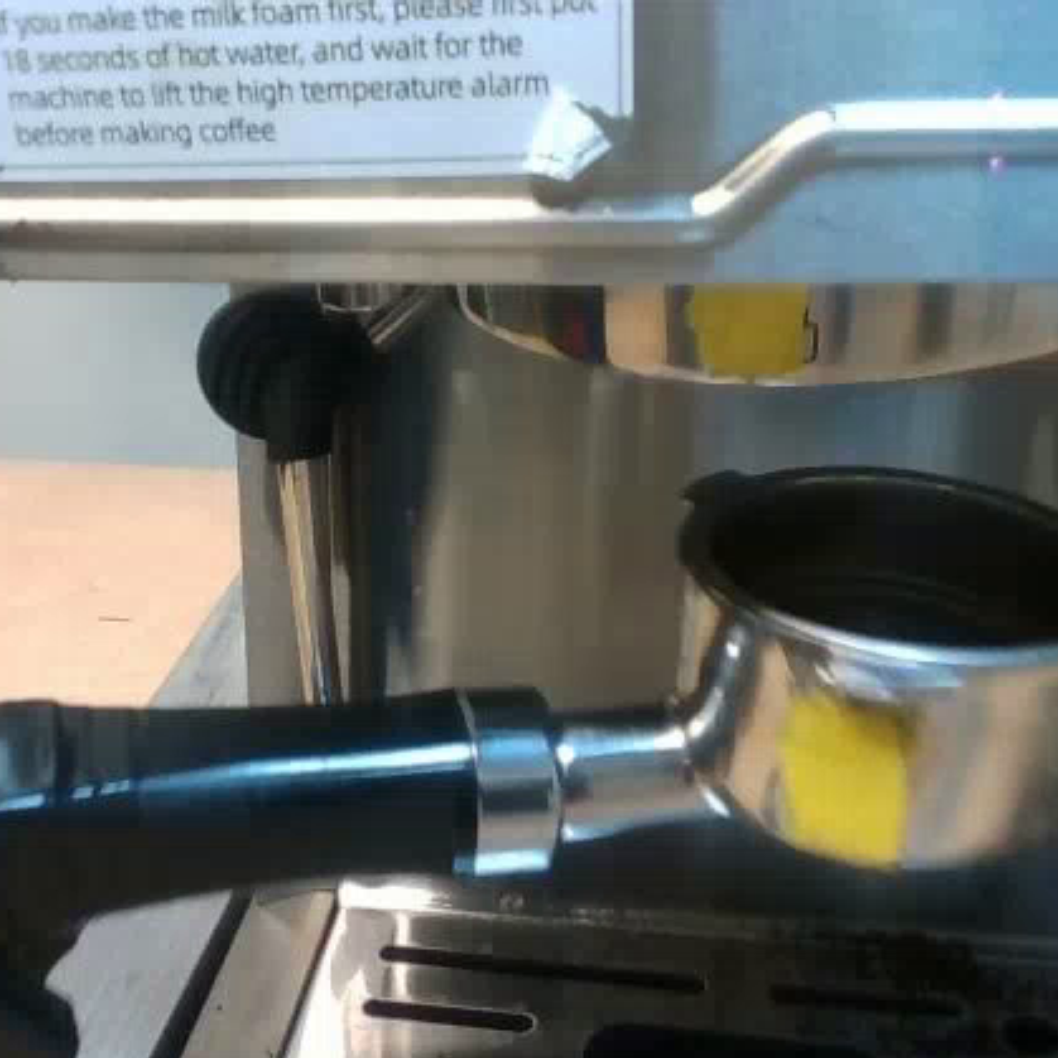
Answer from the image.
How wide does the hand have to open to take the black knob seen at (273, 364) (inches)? about 1.1 in
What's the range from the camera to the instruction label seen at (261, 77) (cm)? about 14.9 cm
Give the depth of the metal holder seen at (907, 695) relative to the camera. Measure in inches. about 7.4 in
